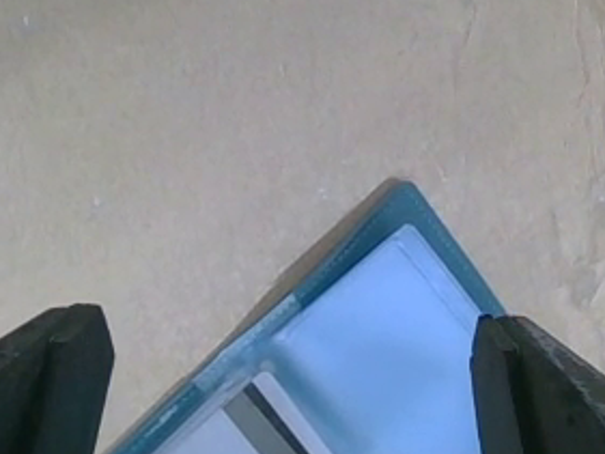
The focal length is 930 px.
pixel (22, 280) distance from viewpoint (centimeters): 28.3
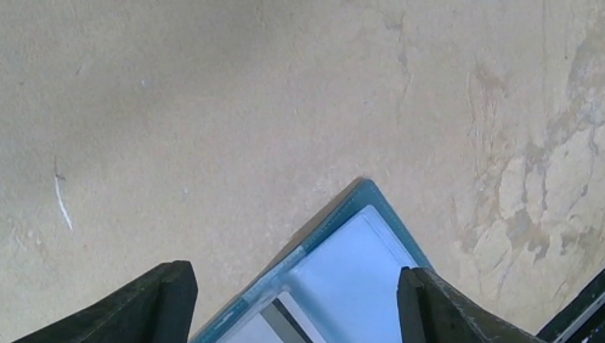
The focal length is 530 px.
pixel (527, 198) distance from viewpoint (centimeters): 37.0
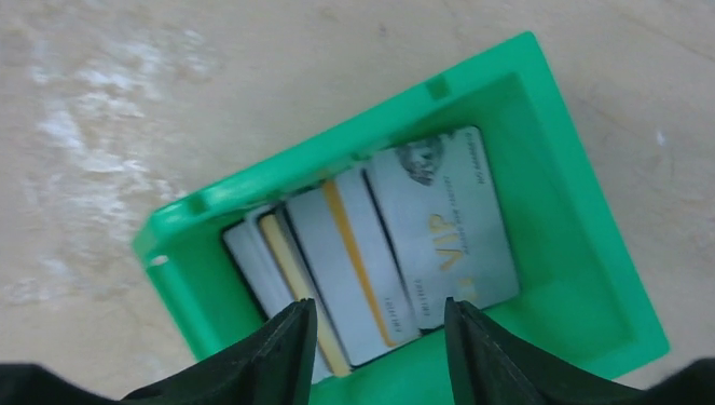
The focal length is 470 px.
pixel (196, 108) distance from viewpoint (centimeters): 23.7
